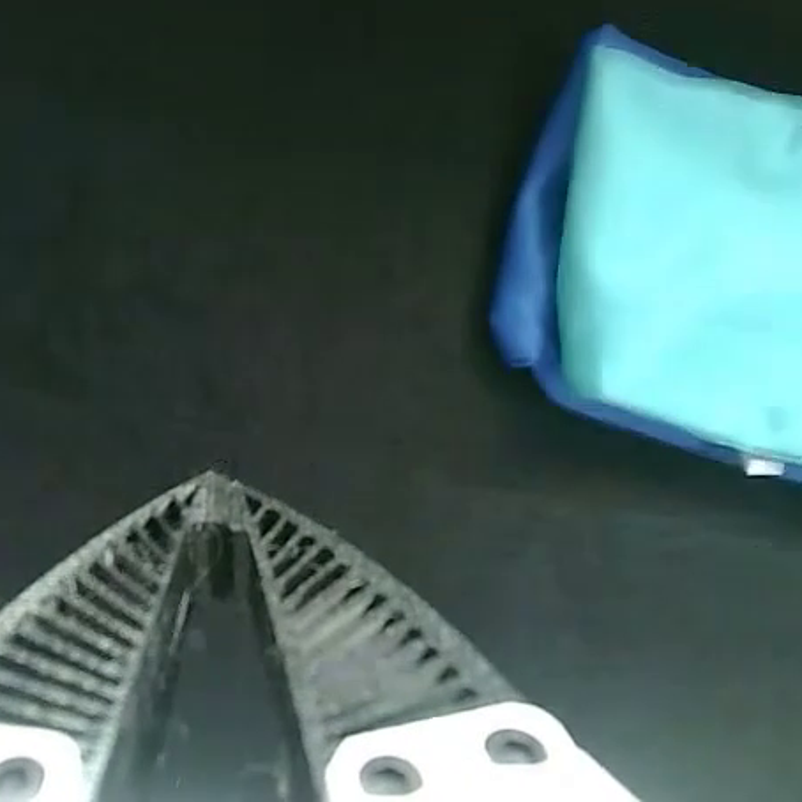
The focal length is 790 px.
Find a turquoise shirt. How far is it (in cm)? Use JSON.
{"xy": [696, 292], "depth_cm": 29.8}
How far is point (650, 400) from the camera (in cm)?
28.3
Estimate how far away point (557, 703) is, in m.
0.300
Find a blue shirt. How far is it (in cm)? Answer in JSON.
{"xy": [527, 292], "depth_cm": 31.7}
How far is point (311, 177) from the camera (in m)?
0.357
